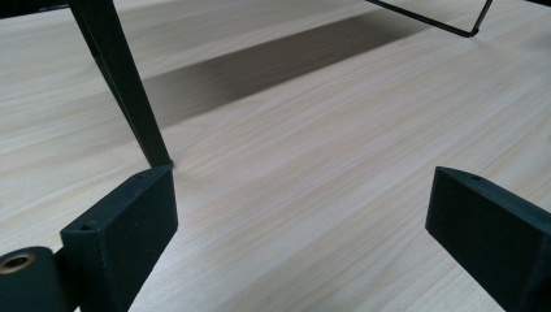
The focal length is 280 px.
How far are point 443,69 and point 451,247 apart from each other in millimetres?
411

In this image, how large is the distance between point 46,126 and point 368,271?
0.357 m

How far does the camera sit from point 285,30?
1.635 feet

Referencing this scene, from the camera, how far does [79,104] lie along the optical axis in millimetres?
337

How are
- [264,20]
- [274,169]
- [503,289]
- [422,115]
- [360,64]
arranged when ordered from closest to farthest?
[503,289] → [274,169] → [422,115] → [360,64] → [264,20]

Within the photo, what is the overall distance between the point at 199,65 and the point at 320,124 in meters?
0.205

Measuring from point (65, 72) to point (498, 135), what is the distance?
0.553 metres

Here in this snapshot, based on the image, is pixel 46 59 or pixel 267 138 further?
pixel 46 59

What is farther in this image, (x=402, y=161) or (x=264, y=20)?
(x=264, y=20)

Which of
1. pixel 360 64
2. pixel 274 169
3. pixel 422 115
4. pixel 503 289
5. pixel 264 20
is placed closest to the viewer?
pixel 503 289

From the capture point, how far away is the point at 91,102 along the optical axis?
1.122 feet

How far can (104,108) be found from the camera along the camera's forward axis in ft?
1.093

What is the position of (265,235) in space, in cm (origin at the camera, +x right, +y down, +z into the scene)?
(-0.8, 6.3, 22.4)

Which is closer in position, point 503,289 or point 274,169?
point 503,289

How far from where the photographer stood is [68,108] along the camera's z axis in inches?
13.06

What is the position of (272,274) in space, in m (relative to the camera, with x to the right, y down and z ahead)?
(-0.003, 0.085, 0.202)

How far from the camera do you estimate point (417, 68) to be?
0.415 meters

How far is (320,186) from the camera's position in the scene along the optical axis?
25.9 centimetres

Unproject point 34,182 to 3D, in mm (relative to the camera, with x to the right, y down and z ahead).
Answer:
(-221, 24, 256)

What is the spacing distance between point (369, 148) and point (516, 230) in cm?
23.3

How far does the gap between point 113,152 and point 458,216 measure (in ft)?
0.971

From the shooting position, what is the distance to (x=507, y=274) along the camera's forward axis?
0.227 ft

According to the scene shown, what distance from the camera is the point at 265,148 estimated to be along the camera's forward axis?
0.957 feet
